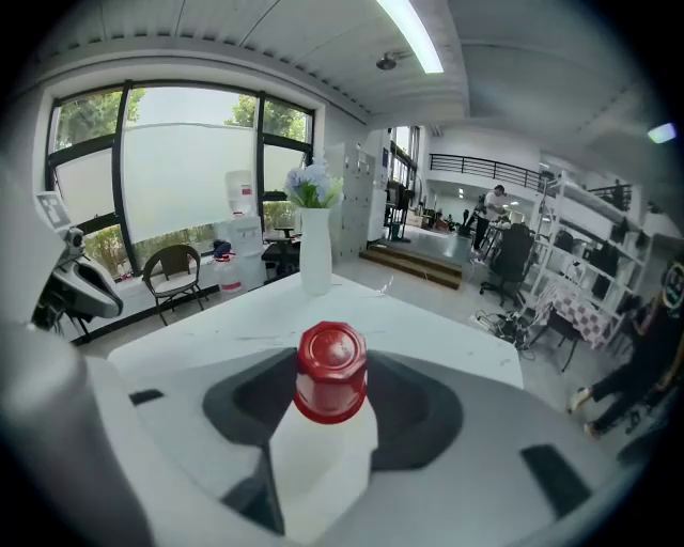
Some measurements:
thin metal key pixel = Can't see any thin metal key.
can see the red cup = Y.
viewer distance to the spot at column 199, row 250 (feet) = 5.8
